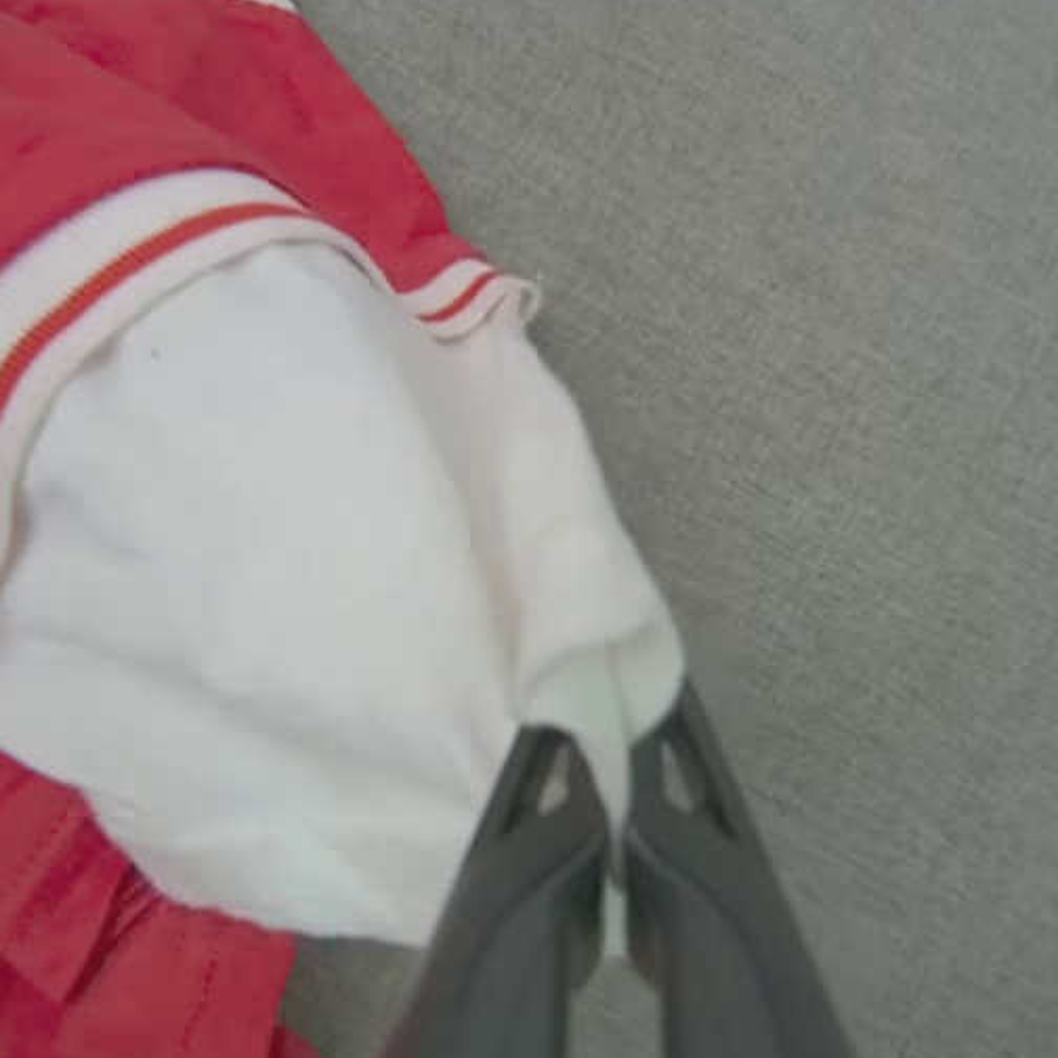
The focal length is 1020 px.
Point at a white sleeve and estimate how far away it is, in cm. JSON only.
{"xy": [328, 586], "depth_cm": 11.6}
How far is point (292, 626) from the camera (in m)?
0.117
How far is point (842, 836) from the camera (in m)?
0.193
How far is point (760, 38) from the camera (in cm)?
23.1
